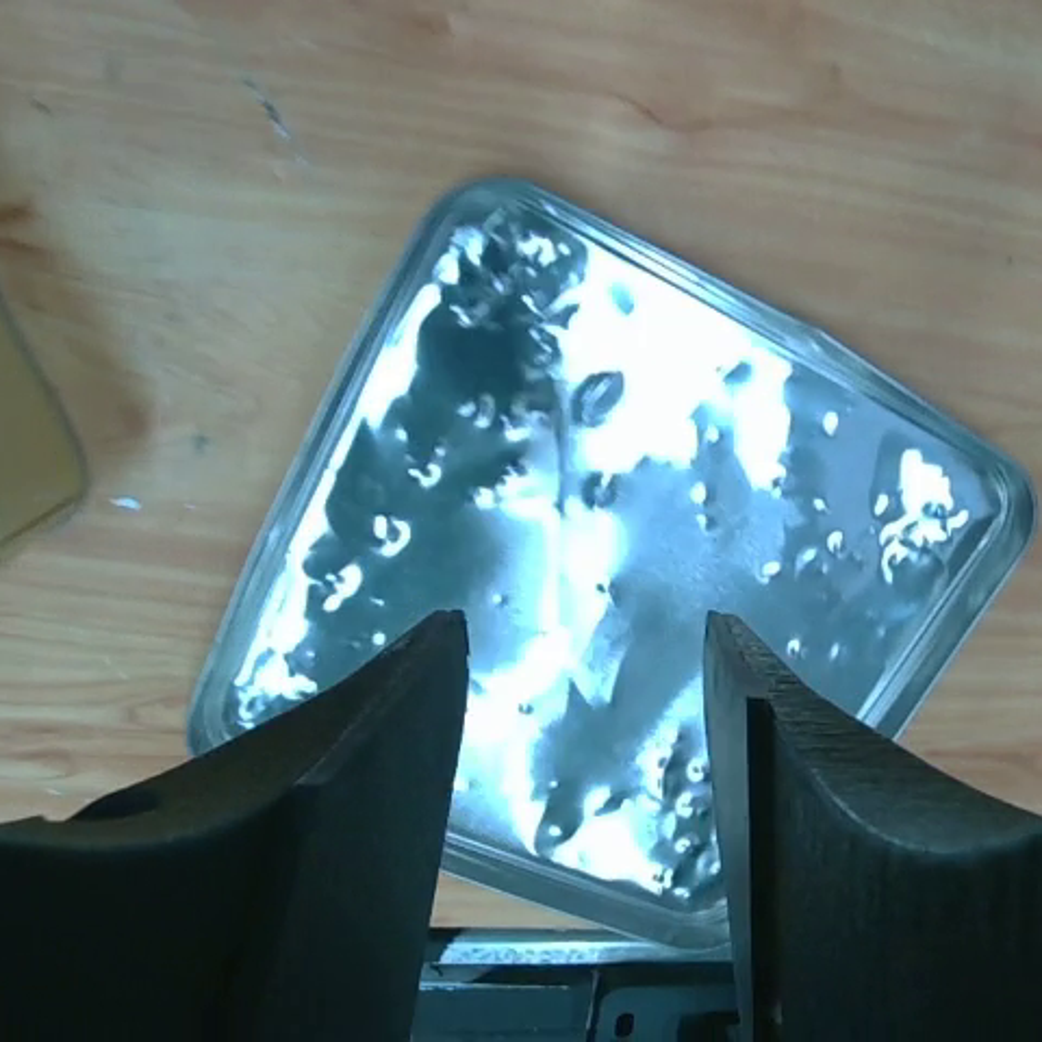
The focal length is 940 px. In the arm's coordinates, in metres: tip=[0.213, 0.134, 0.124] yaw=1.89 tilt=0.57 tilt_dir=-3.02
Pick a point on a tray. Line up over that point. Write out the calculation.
Tray: at (606, 456)
Spot straight below the gripper: (551, 468)
Error right in the image ~ 0.016 m
Error up in the image ~ 0.003 m
Image right, in the arm's axes = (cos(yaw), sin(yaw)) = (cos(1.89), sin(1.89)) = (-0.314, 0.949)
Image up, in the arm's axes = (-sin(yaw), cos(yaw)) = (-0.949, -0.314)
Move = error right * image right + error up * image up = 0.016 * (-0.314, 0.949) + 0.003 * (-0.949, -0.314) = (-0.008, 0.014) m
Goal = tip + move = (0.213, 0.134) + (-0.008, 0.014) = (0.205, 0.148) m
Distance to move = sqrt((-0.008)**2 + 0.014**2) = 0.016 m
Already lined up (within 0.02 m)? 0.016 < 0.02, so yes
